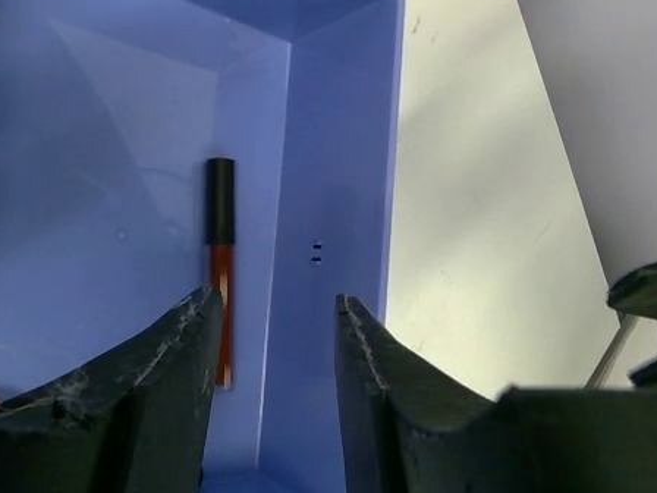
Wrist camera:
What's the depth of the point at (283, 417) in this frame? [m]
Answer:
0.267
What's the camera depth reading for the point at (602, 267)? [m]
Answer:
0.524
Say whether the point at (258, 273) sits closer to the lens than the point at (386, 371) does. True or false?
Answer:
false
